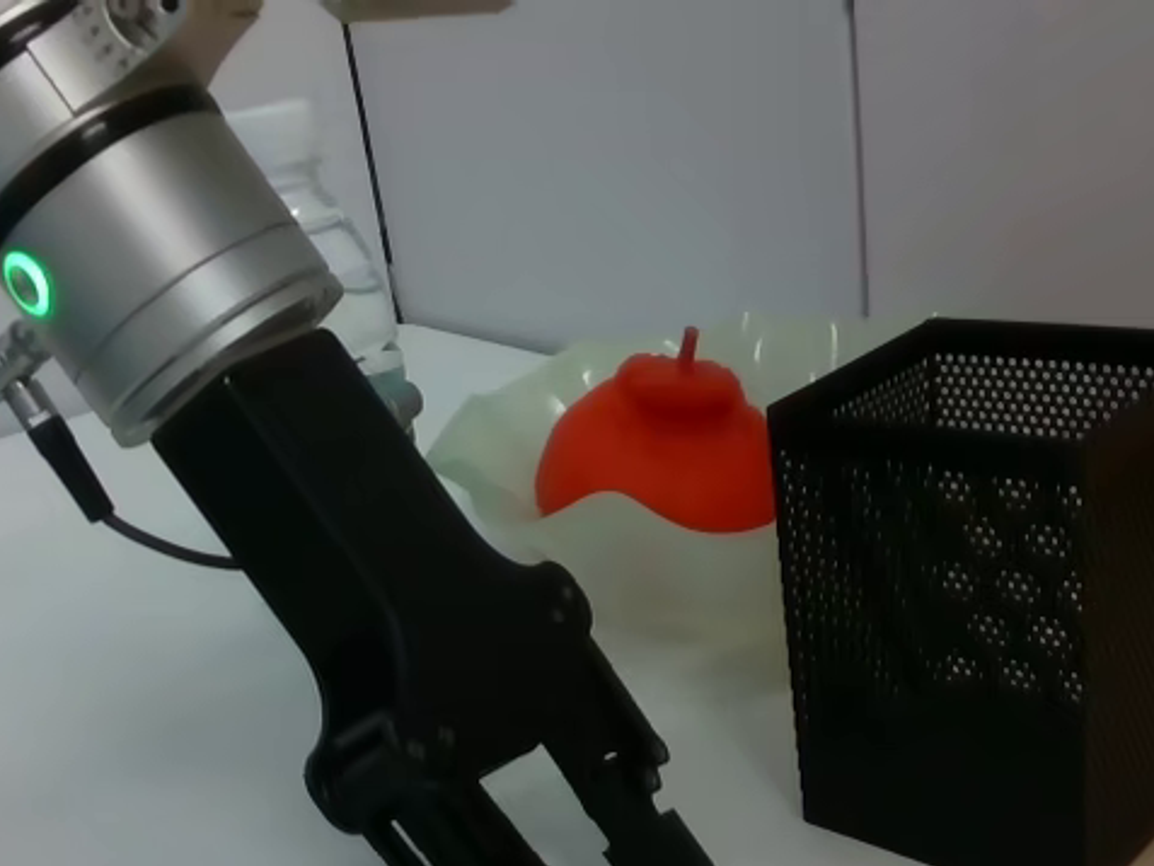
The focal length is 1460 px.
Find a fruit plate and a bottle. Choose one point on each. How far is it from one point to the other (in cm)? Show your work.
Fruit plate: at (651, 574), depth ≈ 44.9 cm
Bottle: at (281, 139), depth ≈ 45.7 cm
Gap across the image ≈ 17.7 cm
Depth gap = 45.7 − 44.9 = 0.8 cm
Total distance = √(gap across the image² + depth gap²) = √(17.7² + 0.8²) = 17.7 cm
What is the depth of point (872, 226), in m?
0.604
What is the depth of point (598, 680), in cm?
30.2
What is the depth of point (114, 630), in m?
0.565
